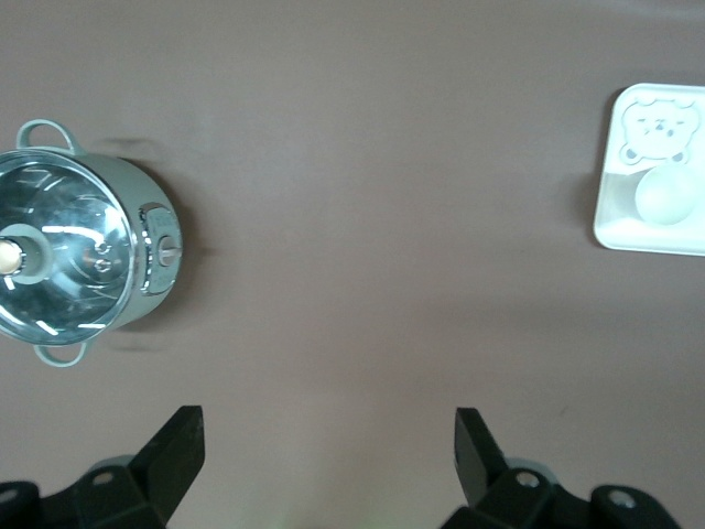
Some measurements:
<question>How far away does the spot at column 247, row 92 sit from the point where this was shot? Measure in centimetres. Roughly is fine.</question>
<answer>About 60 cm.</answer>
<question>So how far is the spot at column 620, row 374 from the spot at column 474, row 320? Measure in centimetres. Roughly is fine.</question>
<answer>About 24 cm.</answer>
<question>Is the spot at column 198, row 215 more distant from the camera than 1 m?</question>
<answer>No.</answer>
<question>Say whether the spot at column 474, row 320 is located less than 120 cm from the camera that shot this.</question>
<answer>Yes.</answer>
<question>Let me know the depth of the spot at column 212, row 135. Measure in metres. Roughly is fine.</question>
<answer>About 0.61 m.</answer>
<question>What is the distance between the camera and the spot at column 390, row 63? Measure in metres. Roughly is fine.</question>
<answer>About 0.58 m.</answer>
